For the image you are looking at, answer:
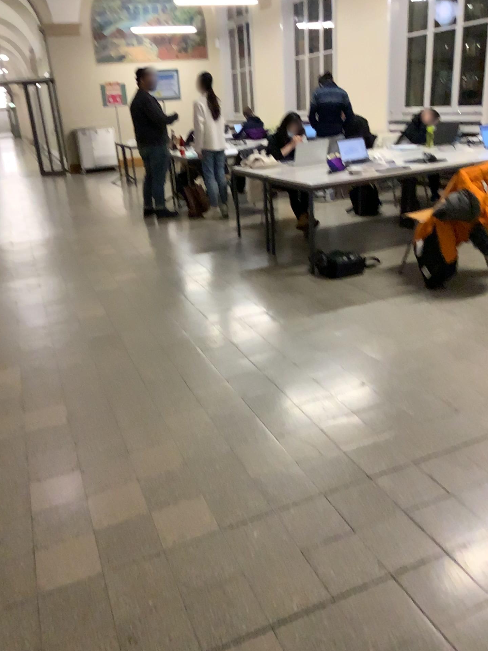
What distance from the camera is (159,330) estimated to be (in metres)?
3.58

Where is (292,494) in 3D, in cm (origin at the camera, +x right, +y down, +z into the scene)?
(18, 62, 202)

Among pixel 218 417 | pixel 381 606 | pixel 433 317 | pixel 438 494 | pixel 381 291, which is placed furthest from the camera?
pixel 381 291

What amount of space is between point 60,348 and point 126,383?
76 cm

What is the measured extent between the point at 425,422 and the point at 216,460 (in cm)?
92

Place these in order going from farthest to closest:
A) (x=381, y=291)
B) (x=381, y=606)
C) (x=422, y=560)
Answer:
(x=381, y=291)
(x=422, y=560)
(x=381, y=606)

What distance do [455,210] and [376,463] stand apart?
2.23m

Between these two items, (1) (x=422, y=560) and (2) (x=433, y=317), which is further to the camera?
(2) (x=433, y=317)

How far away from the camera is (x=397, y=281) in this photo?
4150 mm

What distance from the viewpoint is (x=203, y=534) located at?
1.86 m

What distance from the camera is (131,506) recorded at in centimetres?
201

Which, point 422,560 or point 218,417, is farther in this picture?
point 218,417

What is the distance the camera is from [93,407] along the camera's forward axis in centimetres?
271

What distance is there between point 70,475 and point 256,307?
1.96 meters

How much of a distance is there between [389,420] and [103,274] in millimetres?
3244

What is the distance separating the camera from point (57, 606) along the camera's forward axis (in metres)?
1.64

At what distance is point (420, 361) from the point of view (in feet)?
9.53

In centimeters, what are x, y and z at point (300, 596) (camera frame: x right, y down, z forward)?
(16, 79, 160)

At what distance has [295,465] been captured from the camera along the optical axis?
7.11ft

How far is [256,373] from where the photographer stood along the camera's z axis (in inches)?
114

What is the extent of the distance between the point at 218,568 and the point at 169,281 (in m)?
3.08

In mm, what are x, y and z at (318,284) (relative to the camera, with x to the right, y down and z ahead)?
(573, -318, 4208)
